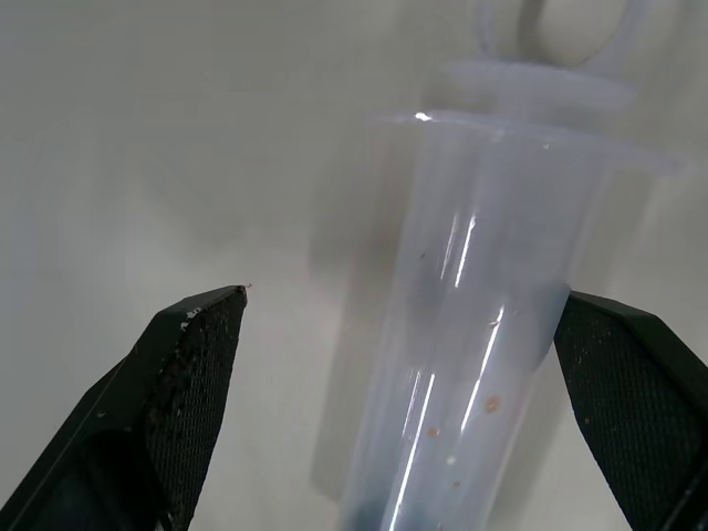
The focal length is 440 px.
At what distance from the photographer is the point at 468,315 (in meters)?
0.093

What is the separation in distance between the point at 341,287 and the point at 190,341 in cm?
5.3

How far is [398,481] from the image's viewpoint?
0.107 metres

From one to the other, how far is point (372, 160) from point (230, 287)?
0.045 metres

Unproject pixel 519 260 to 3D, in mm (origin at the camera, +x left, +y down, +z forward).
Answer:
(-34, -2, 90)

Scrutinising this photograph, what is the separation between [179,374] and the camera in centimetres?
6.8

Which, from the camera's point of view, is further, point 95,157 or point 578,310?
point 95,157

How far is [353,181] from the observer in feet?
0.361

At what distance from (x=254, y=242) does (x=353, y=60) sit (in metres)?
0.052

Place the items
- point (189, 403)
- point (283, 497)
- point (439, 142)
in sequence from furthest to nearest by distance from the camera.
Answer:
point (283, 497) → point (439, 142) → point (189, 403)

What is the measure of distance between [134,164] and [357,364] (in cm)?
8.2

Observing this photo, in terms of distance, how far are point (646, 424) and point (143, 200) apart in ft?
0.402

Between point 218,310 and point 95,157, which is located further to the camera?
point 95,157

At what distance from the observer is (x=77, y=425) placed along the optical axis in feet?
0.192

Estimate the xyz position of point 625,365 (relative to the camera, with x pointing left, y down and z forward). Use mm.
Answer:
(-46, 16, 73)

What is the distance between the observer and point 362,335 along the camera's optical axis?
0.123 metres

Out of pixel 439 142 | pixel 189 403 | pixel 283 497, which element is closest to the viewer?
pixel 189 403

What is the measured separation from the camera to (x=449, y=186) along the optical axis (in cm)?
8.9

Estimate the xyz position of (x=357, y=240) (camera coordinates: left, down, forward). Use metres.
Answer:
(-0.001, -0.008, 0.115)

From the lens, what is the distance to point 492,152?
8.2 centimetres

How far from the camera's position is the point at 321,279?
11.9 cm

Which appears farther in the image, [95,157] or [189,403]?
[95,157]
